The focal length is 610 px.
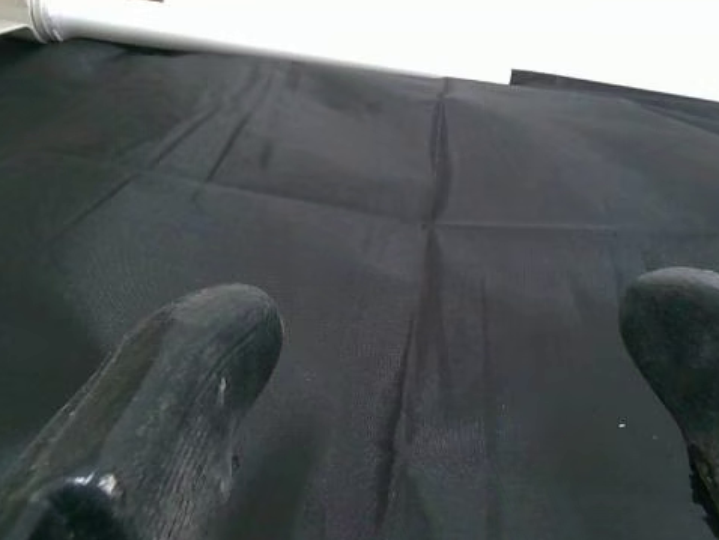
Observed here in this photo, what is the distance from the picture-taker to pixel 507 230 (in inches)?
11.66

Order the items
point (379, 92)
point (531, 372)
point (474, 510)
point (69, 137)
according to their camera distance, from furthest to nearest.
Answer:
point (379, 92)
point (69, 137)
point (531, 372)
point (474, 510)

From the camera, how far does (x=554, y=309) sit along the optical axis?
24.9 cm

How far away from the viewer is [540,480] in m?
0.179

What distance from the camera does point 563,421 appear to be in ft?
0.648

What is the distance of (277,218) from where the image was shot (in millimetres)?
289

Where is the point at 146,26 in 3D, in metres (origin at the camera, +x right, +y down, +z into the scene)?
(-0.158, -0.182, 0.452)

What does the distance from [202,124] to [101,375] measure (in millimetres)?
321

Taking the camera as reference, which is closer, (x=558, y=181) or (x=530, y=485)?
(x=530, y=485)

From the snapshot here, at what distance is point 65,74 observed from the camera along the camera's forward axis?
0.411 meters

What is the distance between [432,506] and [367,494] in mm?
18

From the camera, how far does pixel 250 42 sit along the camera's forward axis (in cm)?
47.6

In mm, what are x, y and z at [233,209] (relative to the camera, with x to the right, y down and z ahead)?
(-59, -29, 292)

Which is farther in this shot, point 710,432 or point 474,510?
point 474,510

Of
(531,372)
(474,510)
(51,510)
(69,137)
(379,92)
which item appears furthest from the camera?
(379,92)

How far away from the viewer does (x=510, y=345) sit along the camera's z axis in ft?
0.749

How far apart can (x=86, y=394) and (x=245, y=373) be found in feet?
0.068

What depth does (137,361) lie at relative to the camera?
0.073m

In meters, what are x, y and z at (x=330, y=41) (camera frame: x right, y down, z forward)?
(-0.024, -0.190, 0.493)

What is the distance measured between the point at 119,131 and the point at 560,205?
0.822 ft

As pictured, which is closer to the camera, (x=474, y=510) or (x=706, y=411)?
(x=706, y=411)

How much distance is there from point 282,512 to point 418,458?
43 millimetres

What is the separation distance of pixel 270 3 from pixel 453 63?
162 mm
